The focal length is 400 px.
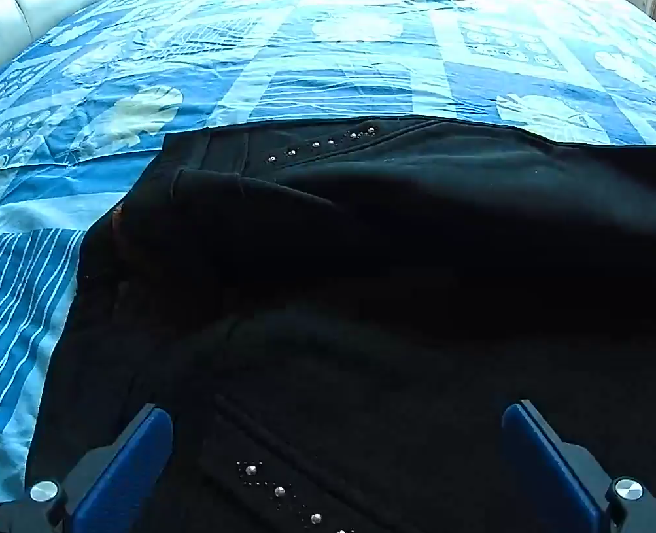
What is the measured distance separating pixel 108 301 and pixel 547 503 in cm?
22.7

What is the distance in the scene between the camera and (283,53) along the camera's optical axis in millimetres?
437

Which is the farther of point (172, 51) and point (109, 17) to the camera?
point (109, 17)

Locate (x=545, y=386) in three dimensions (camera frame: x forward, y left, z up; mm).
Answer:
(163, -103, -55)

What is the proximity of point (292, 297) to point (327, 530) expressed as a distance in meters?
0.108

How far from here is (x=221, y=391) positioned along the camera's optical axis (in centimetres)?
16.6

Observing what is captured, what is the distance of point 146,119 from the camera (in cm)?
36.1

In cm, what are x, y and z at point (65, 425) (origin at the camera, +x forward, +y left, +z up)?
(15.9, 13.3, -7.7)

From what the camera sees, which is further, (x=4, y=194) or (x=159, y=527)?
(x=4, y=194)

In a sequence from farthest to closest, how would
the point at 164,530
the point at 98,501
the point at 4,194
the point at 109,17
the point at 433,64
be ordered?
the point at 109,17 > the point at 433,64 > the point at 4,194 > the point at 164,530 > the point at 98,501

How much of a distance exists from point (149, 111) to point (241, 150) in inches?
6.58

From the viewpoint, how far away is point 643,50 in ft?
1.815

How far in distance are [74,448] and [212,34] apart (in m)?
0.579

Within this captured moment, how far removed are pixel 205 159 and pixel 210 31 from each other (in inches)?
15.37

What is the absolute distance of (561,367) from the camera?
0.169 meters

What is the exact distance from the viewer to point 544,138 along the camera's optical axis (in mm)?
291

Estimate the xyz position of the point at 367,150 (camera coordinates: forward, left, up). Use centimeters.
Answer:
(27.3, -2.8, 8.1)

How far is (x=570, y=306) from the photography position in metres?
0.189

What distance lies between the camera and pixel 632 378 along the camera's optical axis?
162 millimetres

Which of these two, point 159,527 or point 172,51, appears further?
point 172,51

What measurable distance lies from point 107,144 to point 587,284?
0.413 meters

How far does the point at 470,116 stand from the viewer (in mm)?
326

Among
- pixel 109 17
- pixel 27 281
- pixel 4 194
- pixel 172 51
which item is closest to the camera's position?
pixel 27 281
